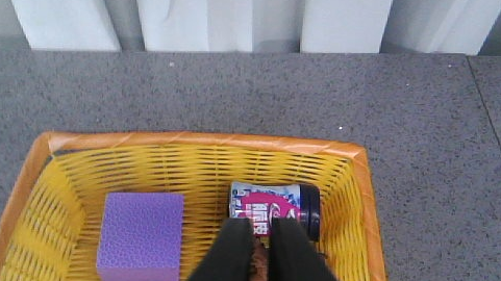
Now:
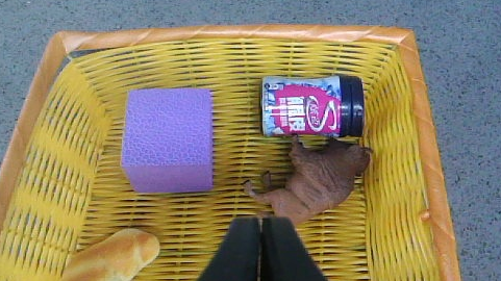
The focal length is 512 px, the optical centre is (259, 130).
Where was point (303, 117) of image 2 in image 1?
[266, 222]
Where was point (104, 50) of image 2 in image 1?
[86, 150]
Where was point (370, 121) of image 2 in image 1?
[325, 226]
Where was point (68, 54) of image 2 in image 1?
[51, 153]
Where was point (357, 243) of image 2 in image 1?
out of view
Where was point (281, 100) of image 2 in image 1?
[247, 206]
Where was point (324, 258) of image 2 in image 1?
out of view
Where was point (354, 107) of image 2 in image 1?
[312, 215]
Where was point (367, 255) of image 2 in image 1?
out of view
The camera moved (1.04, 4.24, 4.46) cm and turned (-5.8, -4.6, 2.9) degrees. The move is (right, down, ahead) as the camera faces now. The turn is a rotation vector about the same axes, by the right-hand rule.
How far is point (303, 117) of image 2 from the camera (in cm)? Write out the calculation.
Same point in image 1: (266, 222)
Lens distortion: small
With the camera's turn undone = (266, 222) rotated by (5.8, 4.6, -2.9) degrees = (310, 168)
Shift in y = 168 - 117 = 51 px
Pixels from centre = 168 - 130 = 38 px
Depth = (focal length * move down - pixels from centre * move ahead) / shift = (512 * 4.24 - 38 * 4.46) / 51 = (2170.88 - 169.48) / 51 = 2001.4 / 51 = 39.2 cm
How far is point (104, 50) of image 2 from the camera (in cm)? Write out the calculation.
Same point in image 1: (86, 150)
Lens distortion: small
With the camera's turn undone = (86, 150) rotated by (5.8, 4.6, -2.9) degrees = (131, 106)
Shift in y = 106 - 50 = 56 px
Pixels from centre = 106 - 130 = -24 px
Depth = (focal length * move down - pixels from centre * move ahead) / shift = (512 * 4.24 - (-24) * 4.46) / 56 = (2170.88 - (-107.04)) / 56 = 2277.92 / 56 = 40.7 cm
